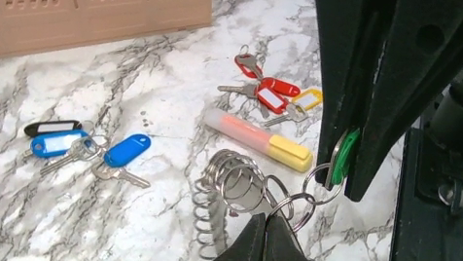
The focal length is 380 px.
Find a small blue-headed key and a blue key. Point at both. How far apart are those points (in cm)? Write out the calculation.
Small blue-headed key: pixel (123, 152), depth ≈ 35.1 cm
Blue key: pixel (53, 144), depth ≈ 34.2 cm
Gap in the image plane ≈ 6.0 cm
Depth gap = 35.1 − 34.2 = 0.9 cm
Straight-line distance = √(gap in the image plane² + depth gap²) = √(6.0² + 0.9²) = 6.1 cm
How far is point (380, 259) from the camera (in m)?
0.325
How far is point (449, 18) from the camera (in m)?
0.099
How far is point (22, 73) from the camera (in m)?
0.406
